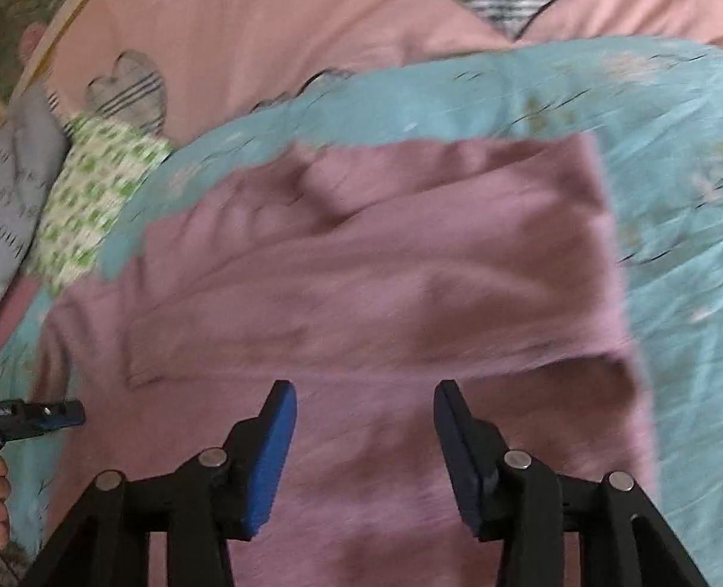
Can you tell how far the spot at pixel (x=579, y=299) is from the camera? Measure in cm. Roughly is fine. around 15 cm
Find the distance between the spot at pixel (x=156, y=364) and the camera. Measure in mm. around 278 mm
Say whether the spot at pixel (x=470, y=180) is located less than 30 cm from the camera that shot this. yes
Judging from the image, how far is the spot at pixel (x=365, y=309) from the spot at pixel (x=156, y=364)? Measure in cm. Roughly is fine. around 20 cm
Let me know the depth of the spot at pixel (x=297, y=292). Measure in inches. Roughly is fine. around 9 in
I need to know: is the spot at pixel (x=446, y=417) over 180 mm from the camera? no
